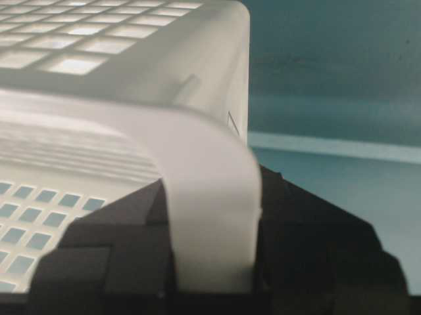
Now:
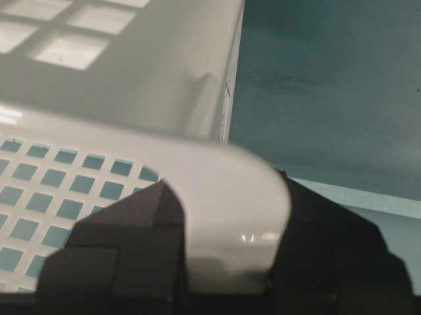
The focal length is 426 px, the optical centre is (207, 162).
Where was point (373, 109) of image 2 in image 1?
[368, 82]
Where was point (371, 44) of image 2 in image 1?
[357, 31]
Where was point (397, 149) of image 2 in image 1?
[393, 112]
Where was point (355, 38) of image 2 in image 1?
[344, 28]
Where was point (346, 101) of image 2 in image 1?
[345, 77]
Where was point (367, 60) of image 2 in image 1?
[356, 44]
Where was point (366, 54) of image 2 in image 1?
[354, 39]
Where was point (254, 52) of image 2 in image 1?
[269, 47]
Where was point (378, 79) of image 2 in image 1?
[367, 57]
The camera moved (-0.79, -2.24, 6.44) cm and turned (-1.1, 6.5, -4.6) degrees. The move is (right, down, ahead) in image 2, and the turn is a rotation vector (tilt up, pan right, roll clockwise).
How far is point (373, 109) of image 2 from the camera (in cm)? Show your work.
Same point in image 1: (368, 82)
Lens distortion: small
Corrected for the turn = (368, 82) rotated by (1.1, -6.5, 4.6) degrees = (321, 87)
Shift in x = 321 - 373 = -52 px
Pixels from centre = 321 - 207 = 114 px
Depth = (focal length * move right - pixels from centre * move ahead) / shift = (426 * (-0.79) - 114 * 6.44) / (-52) = (-336.54 - 734.16) / (-52) = -1070.7 / (-52) = 20.6 cm
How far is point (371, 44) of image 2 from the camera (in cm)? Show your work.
Same point in image 1: (357, 31)
Lens distortion: small
Corrected for the turn = (357, 31) rotated by (1.1, -6.5, 4.6) degrees = (315, 37)
Shift in x = 315 - 371 = -56 px
Pixels from centre = 315 - 207 = 108 px
Depth = (focal length * move right - pixels from centre * move ahead) / shift = (426 * (-0.79) - 108 * 6.44) / (-56) = (-336.54 - 695.52) / (-56) = -1032.06 / (-56) = 18.4 cm
